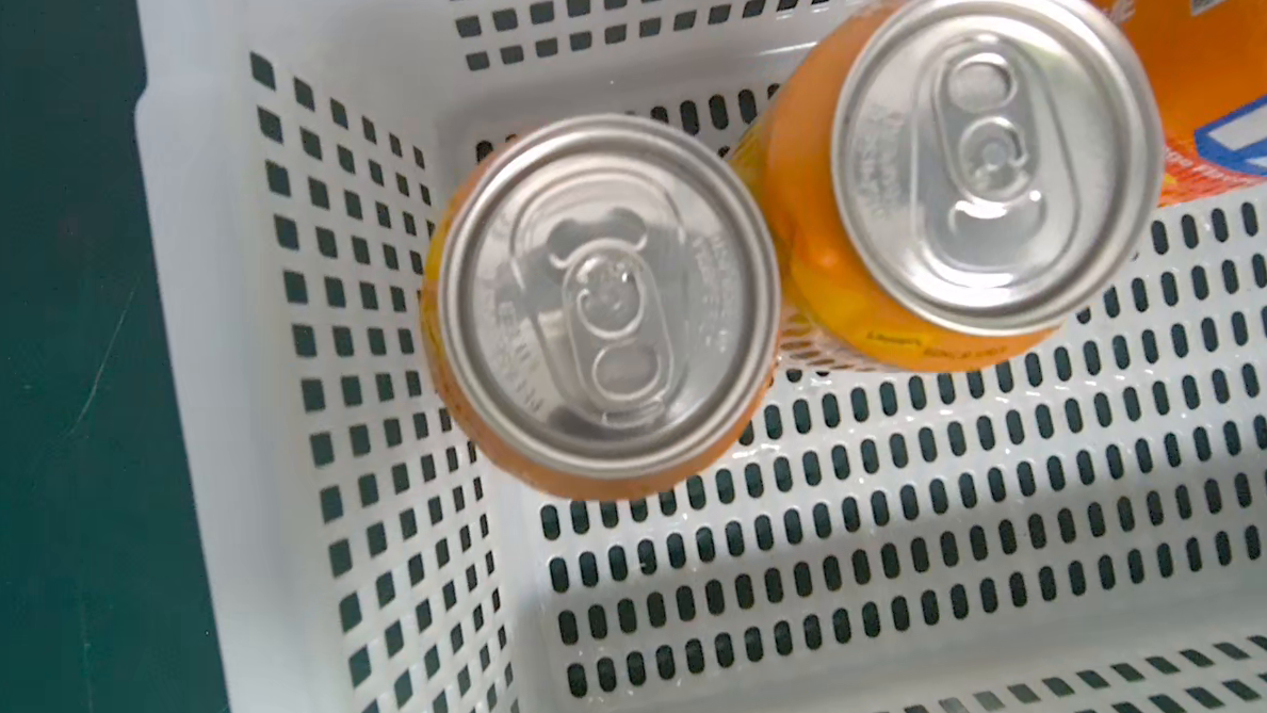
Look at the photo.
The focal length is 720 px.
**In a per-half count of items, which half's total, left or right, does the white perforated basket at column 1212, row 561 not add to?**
left

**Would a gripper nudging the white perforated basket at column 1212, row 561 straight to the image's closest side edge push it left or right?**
right

